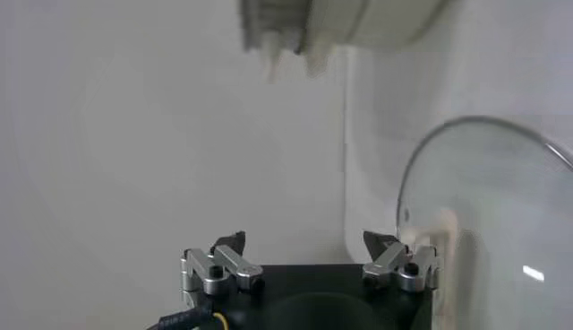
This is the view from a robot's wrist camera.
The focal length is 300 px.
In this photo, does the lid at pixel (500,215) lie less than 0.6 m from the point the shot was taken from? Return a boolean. true
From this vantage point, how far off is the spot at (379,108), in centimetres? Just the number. 49.3
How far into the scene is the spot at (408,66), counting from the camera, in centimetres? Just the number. 39.1
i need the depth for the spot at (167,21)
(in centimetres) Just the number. 61.8
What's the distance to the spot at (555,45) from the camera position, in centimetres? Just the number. 20.1
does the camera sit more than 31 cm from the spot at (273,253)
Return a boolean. true
